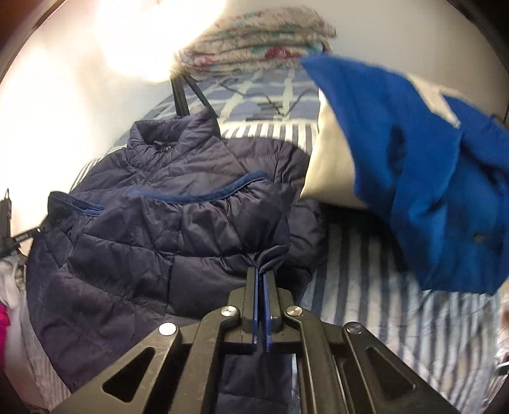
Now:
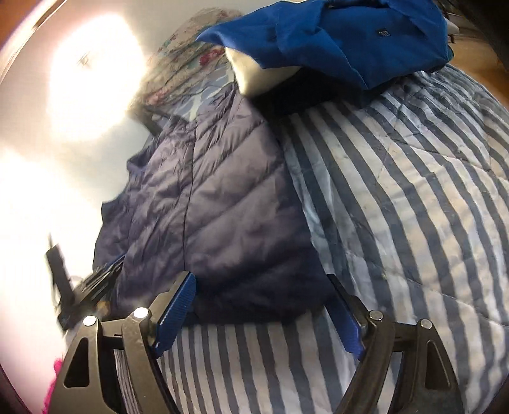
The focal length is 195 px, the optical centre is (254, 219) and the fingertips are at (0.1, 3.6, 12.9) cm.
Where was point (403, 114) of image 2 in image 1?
[424, 308]
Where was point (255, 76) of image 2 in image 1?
[336, 186]
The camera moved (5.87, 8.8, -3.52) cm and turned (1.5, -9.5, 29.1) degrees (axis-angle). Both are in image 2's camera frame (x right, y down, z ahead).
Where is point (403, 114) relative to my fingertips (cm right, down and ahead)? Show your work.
Same point in image 1: (424, 308)
Lens distortion: too large to triangulate
Depth by eye ~ 11.6 cm
Right of the camera ~ 13.2 cm
Down from the camera ~ -9.3 cm
From the fingertips = (right, down, depth) - fingertips = (13.2, -9.3, 11.6) - (0.1, 3.6, 12.9) = (13.1, -12.9, -1.3) cm
Between the fingers? no
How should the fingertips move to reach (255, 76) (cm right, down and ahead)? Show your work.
Same point in image 1: (336, 186)
Lens distortion: noticeable, but triangulation still works here
Without the rotation = (336, 186) rotated by (-1.5, 9.5, -29.1) degrees = (347, 142)
Parallax in x = 347 - 255 = 92 px
Pixels from centre = 347 - 254 = 93 px
Depth = (focal length * move right - pixels from centre * move ahead) / parallax = (195 * 5.87 - 93 * (-3.52)) / 92 = (1144.65 - (-327.36)) / 92 = 1472.01 / 92 = 16.0 cm
Right of the camera ~ 0.1 cm
Down from the camera ~ -14.5 cm
From the fingertips = (right, down, depth) - fingertips = (0.1, -14.5, 16.0) - (0.1, 3.6, 12.9) = (0.0, -18.1, 3.1) cm
Between the fingers? no
